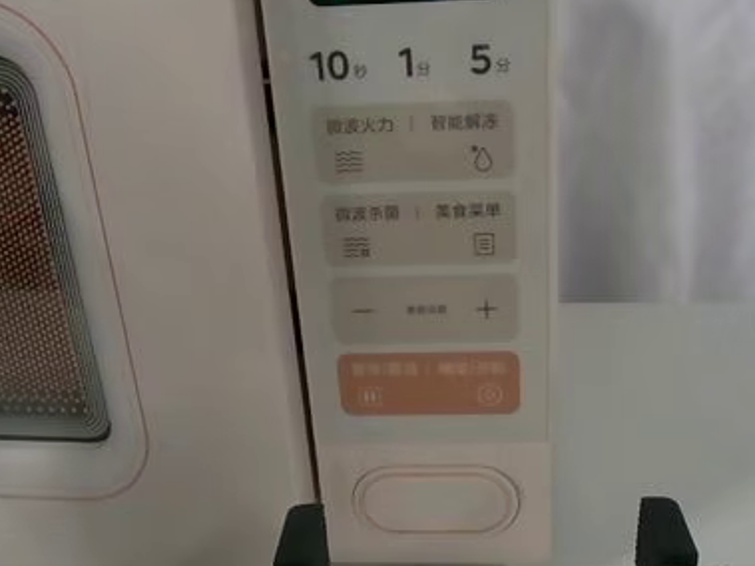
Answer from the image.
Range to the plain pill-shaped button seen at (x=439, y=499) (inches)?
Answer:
About 10.7 in from the camera.
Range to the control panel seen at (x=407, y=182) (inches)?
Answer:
About 9.1 in from the camera.
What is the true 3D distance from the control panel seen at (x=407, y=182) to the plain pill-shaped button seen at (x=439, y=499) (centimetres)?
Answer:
Estimated: 11.4 cm.
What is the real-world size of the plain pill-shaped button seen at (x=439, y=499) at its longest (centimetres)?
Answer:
around 5.7 cm
